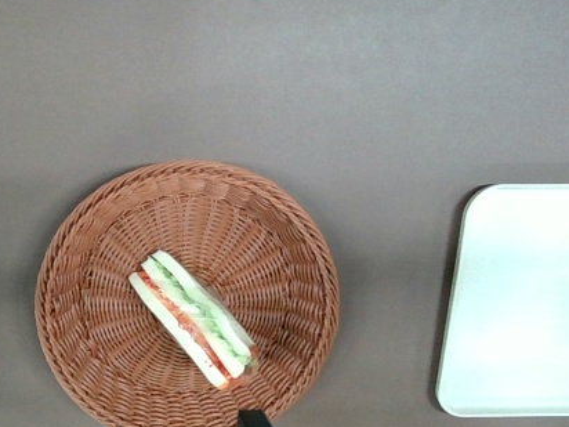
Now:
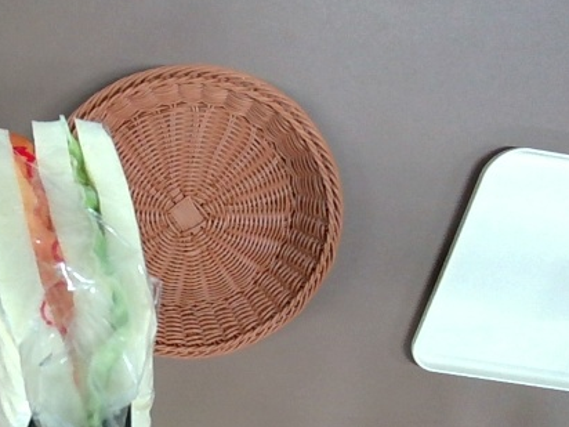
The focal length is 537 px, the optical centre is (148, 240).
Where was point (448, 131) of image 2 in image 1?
[422, 181]
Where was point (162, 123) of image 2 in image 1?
[148, 218]
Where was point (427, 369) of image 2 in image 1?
[458, 416]
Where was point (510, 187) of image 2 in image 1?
[495, 222]
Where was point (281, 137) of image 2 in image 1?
[263, 213]
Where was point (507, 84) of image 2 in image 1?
[467, 129]
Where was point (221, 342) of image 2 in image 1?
hidden
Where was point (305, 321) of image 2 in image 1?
[324, 385]
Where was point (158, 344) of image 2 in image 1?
out of view
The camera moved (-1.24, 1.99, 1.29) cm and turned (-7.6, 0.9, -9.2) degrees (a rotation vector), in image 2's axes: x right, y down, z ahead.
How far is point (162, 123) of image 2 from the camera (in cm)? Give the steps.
Match in image 1: (148, 218)
Lens distortion: small
Corrected for the turn = (148, 218) rotated by (7.6, -0.9, 9.2) degrees = (149, 146)
Shift in y = 146 − 123 = 23 px
Pixels from centre = 146 − 240 = -94 px
Depth = (focal length × move down − pixels from centre × move ahead) / shift = (537 × 1.99 − (-94) × 1.29) / 23 = (1068.63 − (-121.26)) / 23 = 1189.89 / 23 = 51.7 cm
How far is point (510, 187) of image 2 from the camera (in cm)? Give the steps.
Match in image 1: (495, 222)
Lens distortion: small
Corrected for the turn = (495, 222) rotated by (7.6, -0.9, 9.2) degrees = (489, 206)
Shift in x = 489 − 510 = -21 px
Pixels from centre = 489 − 148 = 341 px
Depth = (focal length × move right − pixels from centre × move ahead) / shift = (537 × (-1.24) − 341 × 1.29) / (-21) = (-665.88 − 439.89) / (-21) = -1105.77 / (-21) = 52.7 cm
